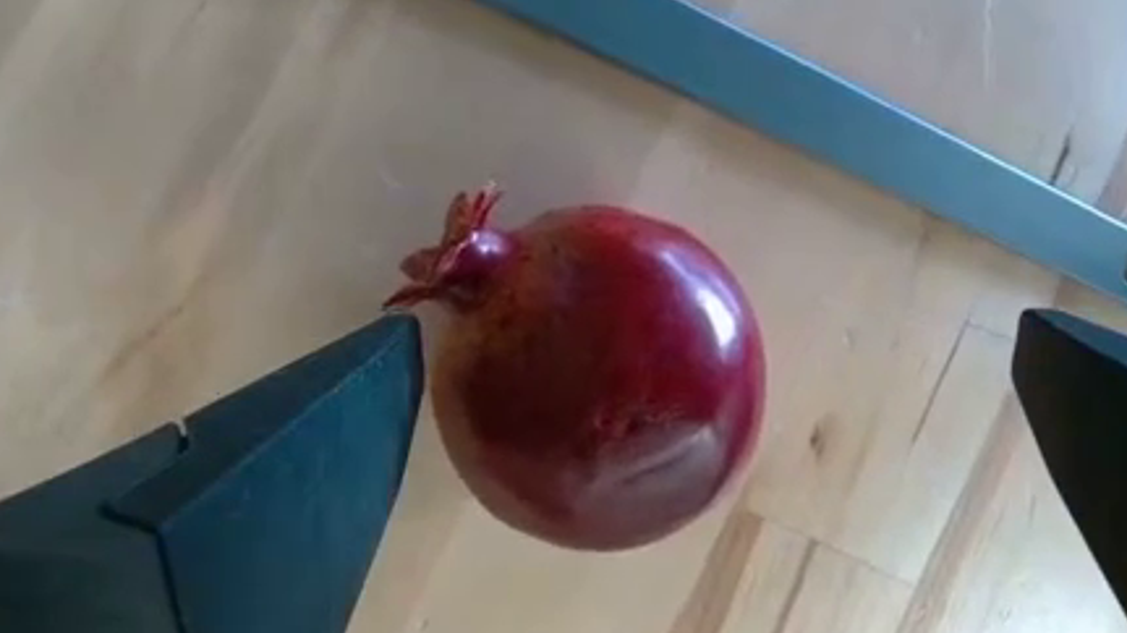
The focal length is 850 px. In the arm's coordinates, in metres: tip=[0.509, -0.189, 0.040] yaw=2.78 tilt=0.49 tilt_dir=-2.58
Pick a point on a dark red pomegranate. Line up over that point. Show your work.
Dark red pomegranate: at (597, 377)
Where the gripper would land: (735, 340)
Gap right in the picture ≈ -0.019 m
Gap up in the picture ≈ -0.004 m
Picture right, in the arm's axes = (cos(yaw), sin(yaw)) = (cos(2.78), sin(2.78)) = (-0.935, 0.354)
Picture up, in the arm's axes = (-sin(yaw), cos(yaw)) = (-0.354, -0.935)
Move = gap right × picture right + gap up × picture up = -0.019 × (-0.935, 0.354) + (-0.004) × (-0.354, -0.935) = (0.019, -0.003) m
Goal = tip + move = (0.509, -0.189) + (0.019, -0.003) = (0.528, -0.192) m
Length of the move = √(0.019² + (-0.003)²) = 0.019 m
Lined up to begin with (within 0.02 m)? 0.019 < 0.02, so yes
